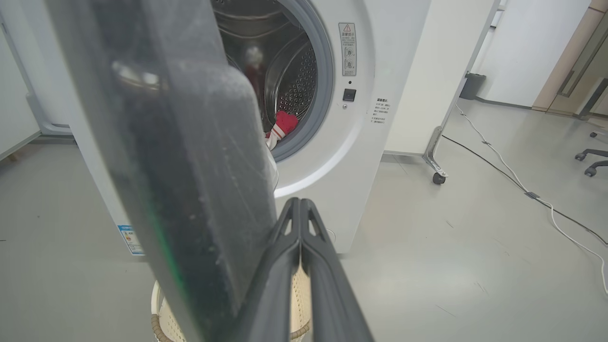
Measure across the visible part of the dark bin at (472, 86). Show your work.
Physical span ≈ 29.4 cm
Edge pixels: (469, 99), (476, 74)
Span in pixels = √((476 - 469)² + (99 - 74)²) = 26 px
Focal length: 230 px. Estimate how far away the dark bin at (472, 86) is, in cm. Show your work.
Distance from the camera = focal length · physical span / span in pixels = 230 · 29.4 / 26 = 260.1 cm
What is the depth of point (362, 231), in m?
0.801
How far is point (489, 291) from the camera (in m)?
0.656
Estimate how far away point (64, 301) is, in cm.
49.9
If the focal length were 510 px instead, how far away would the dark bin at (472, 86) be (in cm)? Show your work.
Distance from the camera = focal length · physical span / span in pixels = 510 · 29.4 / 26 = 576.7 cm
